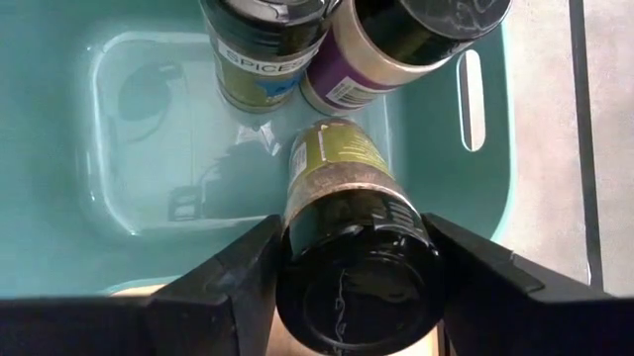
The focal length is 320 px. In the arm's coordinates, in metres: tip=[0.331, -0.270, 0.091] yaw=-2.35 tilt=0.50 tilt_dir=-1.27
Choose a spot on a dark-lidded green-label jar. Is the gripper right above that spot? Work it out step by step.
Dark-lidded green-label jar: pixel (346, 218)
Going straight down, the gripper lands at: (346, 232)
Offset right in the picture ≈ -0.011 m
Offset up in the picture ≈ 0.006 m
Picture right, in the arm's axes = (cos(yaw), sin(yaw)) = (cos(-2.35), sin(-2.35)) = (-0.703, -0.711)
Picture up, in the arm's axes = (-sin(yaw), cos(yaw)) = (0.711, -0.703)
Move = offset right × picture right + offset up × picture up = -0.011 × (-0.703, -0.711) + 0.006 × (0.711, -0.703) = (0.012, 0.004) m
Goal = tip + move = (0.331, -0.270) + (0.012, 0.004) = (0.343, -0.266) m
Length of the move = √(0.012² + 0.004²) = 0.013 m
Lined up (within 0.02 m)? 0.013 < 0.02, so yes
